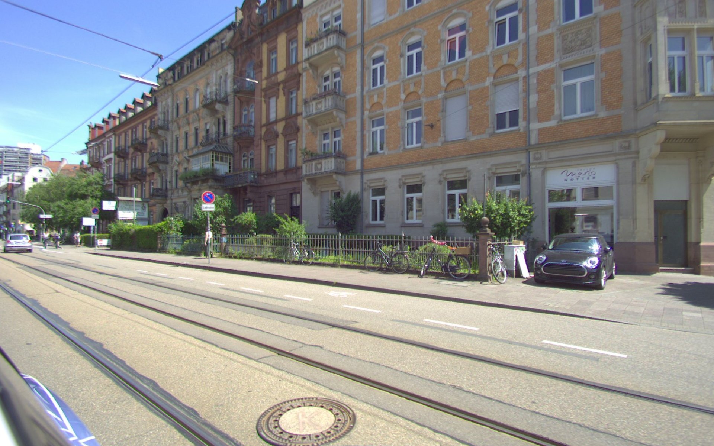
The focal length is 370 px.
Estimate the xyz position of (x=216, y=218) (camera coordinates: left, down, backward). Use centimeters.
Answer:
(818, -18, -2251)

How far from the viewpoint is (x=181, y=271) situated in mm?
14930

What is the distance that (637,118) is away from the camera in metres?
13.5

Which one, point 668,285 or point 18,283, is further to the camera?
point 18,283

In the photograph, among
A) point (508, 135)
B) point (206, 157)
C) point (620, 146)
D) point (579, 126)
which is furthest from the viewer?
point (206, 157)

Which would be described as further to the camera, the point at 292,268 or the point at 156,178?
the point at 156,178

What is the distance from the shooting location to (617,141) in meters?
13.8

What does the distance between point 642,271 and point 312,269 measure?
11.2 m

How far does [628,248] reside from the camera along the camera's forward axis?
13435mm

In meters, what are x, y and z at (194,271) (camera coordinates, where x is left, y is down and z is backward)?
(6.51, 2.01, -15.40)

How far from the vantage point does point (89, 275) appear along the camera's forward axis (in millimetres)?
13065

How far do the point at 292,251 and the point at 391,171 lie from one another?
7.47m

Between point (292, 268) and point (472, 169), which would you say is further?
point (472, 169)

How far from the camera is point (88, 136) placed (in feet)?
203

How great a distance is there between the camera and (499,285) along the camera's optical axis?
964 centimetres

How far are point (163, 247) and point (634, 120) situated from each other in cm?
2772

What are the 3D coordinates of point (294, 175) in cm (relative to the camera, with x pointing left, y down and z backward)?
(405, -317, -2625)

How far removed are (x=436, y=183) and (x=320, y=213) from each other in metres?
8.68

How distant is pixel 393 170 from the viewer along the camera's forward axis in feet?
67.7

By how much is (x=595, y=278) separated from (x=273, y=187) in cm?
2233

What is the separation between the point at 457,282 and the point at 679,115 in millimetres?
9607

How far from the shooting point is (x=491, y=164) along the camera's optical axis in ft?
55.8

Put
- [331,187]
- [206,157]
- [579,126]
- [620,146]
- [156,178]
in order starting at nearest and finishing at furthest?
1. [620,146]
2. [579,126]
3. [331,187]
4. [206,157]
5. [156,178]
